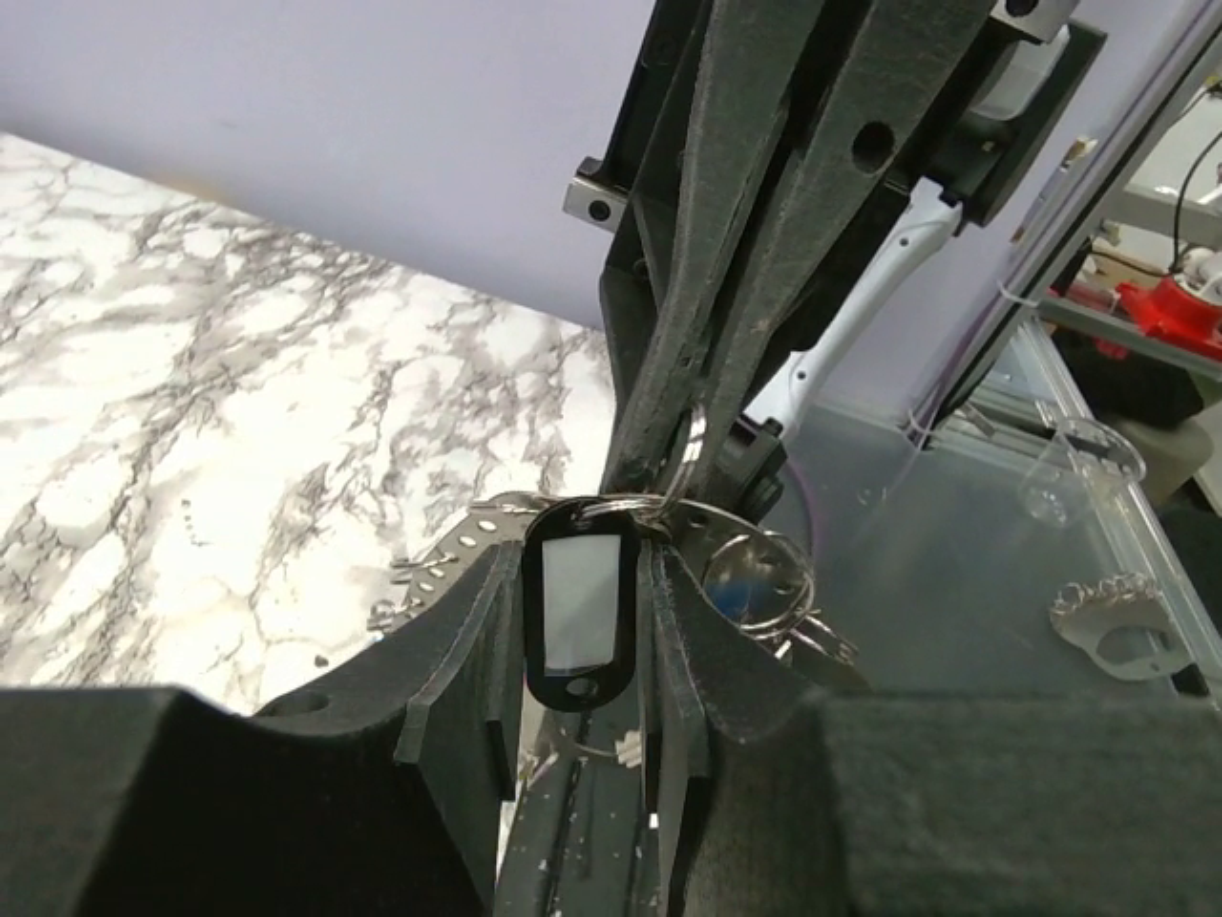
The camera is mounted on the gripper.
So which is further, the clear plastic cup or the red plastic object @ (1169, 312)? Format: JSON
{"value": "red plastic object"}
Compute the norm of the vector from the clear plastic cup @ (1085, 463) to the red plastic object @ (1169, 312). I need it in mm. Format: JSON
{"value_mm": 645}
